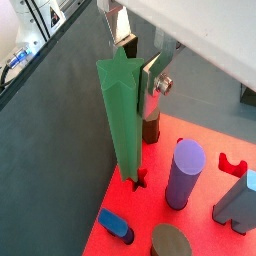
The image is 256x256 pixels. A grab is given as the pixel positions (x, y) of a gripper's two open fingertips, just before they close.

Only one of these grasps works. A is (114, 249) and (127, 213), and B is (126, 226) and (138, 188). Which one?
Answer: A

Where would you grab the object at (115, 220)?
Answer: [[112, 247], [123, 211]]

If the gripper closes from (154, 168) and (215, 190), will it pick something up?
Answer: Yes

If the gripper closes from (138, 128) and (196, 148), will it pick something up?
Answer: No

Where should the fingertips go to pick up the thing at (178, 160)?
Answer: [[163, 159], [207, 186]]

